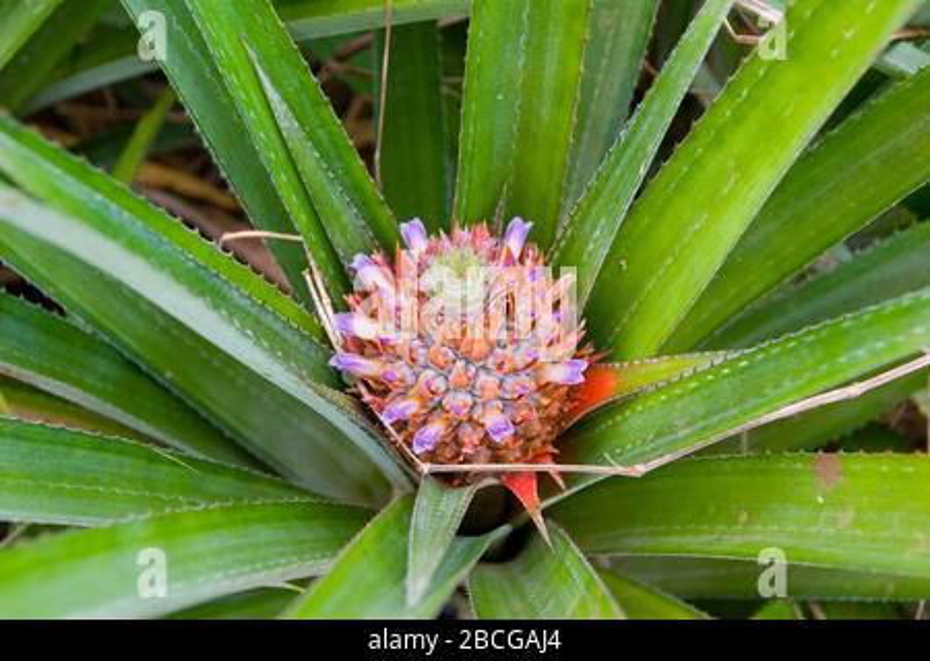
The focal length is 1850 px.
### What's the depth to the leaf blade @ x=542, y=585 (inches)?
Maybe 24.0 in.

